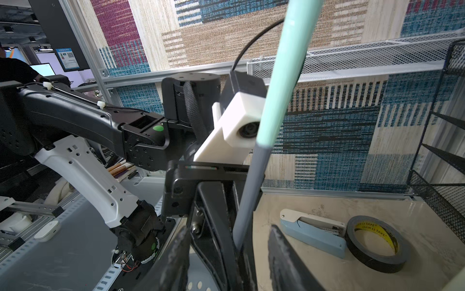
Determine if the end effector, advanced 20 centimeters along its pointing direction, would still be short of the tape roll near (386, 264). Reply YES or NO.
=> NO
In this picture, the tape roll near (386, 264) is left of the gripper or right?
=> Hmm, right.
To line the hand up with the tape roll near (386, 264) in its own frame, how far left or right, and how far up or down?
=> You'd move 31.2 centimeters right and 25.8 centimeters down.
